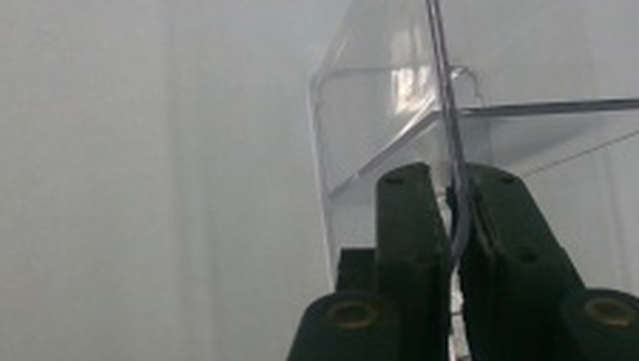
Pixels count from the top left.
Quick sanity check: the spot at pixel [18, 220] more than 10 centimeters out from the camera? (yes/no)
Yes.
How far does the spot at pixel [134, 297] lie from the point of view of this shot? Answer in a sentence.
The distance between the lens and the spot at pixel [134, 297] is 17.9 centimeters.
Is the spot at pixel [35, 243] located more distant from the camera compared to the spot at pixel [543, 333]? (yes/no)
Yes.
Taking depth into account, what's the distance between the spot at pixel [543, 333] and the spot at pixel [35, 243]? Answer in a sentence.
Taking depth into account, the spot at pixel [543, 333] and the spot at pixel [35, 243] are 14.9 centimeters apart.
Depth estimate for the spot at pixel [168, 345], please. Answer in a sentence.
In this image, the depth of the spot at pixel [168, 345] is roughly 17.7 centimeters.
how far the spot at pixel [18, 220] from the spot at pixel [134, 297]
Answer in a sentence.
The 3D distance between the spot at pixel [18, 220] and the spot at pixel [134, 297] comes to 3.8 centimeters.
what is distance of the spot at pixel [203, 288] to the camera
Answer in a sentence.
From where the picture was taken, the spot at pixel [203, 288] is about 18.1 centimeters away.
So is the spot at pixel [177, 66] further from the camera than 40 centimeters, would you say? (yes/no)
No.
